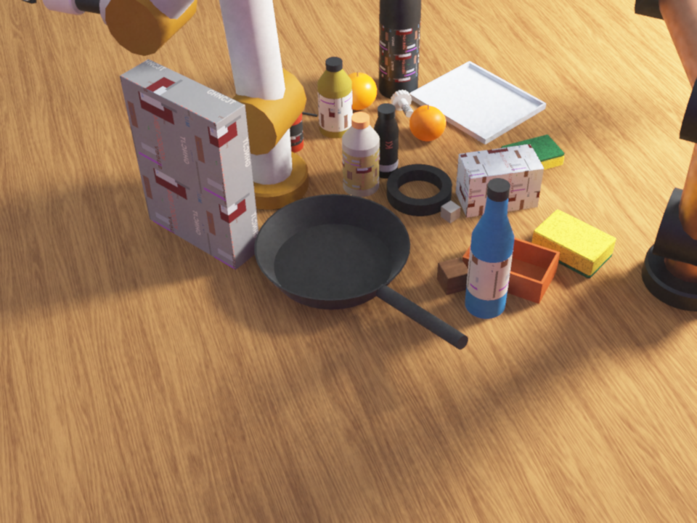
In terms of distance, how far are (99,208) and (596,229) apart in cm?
81.6

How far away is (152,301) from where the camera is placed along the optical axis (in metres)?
1.472

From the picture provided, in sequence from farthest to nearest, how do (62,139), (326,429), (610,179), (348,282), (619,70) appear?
(619,70) > (62,139) > (610,179) > (348,282) > (326,429)

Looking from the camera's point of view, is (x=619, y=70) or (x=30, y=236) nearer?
(x=30, y=236)

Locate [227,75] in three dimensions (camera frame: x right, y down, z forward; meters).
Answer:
(-0.239, -0.366, 1.913)

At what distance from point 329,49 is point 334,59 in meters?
0.301

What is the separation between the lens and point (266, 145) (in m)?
1.527

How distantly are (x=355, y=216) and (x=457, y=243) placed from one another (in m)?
0.170

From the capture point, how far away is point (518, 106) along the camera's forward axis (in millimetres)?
1818

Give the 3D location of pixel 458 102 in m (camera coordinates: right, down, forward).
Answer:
(0.208, -0.301, 1.831)

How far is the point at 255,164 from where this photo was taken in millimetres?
1589

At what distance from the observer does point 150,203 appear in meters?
1.574

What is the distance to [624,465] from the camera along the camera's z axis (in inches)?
49.10

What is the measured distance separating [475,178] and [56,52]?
96.2 cm

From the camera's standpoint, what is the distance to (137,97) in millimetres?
1415

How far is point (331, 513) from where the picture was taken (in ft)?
3.946

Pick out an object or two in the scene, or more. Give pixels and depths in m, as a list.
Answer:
- cube [452, 275]: 1.449 m
- box [502, 165]: 1.562 m

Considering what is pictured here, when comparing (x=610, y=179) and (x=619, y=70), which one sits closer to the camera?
(x=610, y=179)
